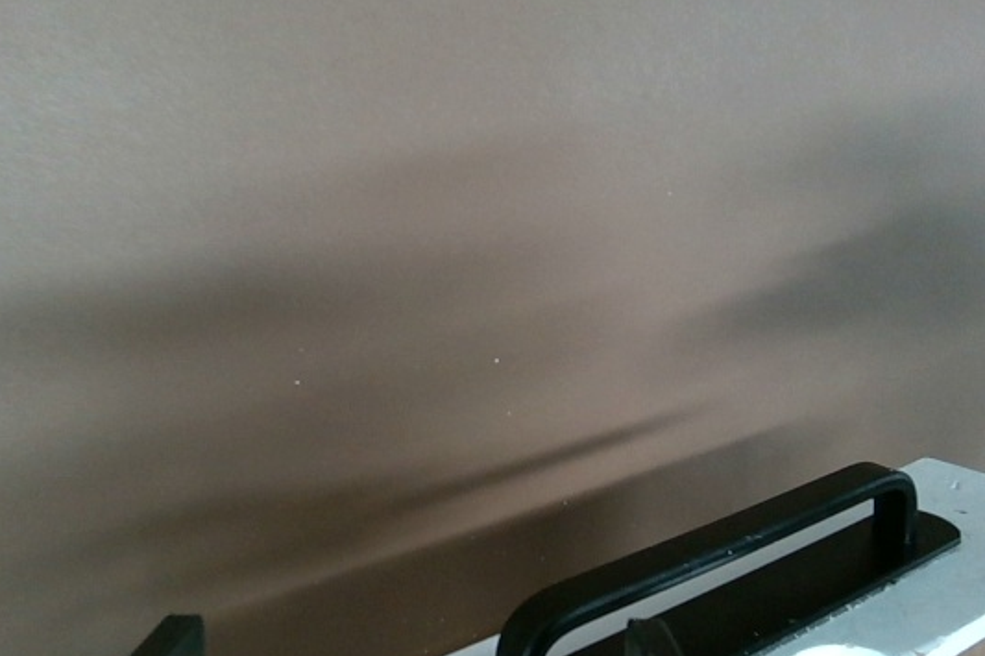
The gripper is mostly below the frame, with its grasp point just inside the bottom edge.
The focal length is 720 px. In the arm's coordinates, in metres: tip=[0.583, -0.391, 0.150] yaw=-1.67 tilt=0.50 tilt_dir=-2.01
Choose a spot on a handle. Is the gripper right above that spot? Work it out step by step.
Handle: at (581, 599)
Where the gripper would land: (264, 430)
Offset right in the image ≈ 0.053 m
Offset up in the image ≈ -0.013 m
Image right, in the arm's axes = (cos(yaw), sin(yaw)) = (cos(-1.67), sin(-1.67)) = (-0.099, -0.995)
Image up, in the arm's axes = (-sin(yaw), cos(yaw)) = (0.995, -0.099)
Move = offset right · image right + offset up · image up = 0.053 · (-0.099, -0.995) + (-0.013) · (0.995, -0.099) = (-0.018, -0.051) m
Target = tip + move = (0.583, -0.391) + (-0.018, -0.051) = (0.565, -0.442) m
Length of the move = √((-0.018)² + (-0.051)²) = 0.054 m
Lined up (within 0.02 m)? 0.054 ≥ 0.02, so no
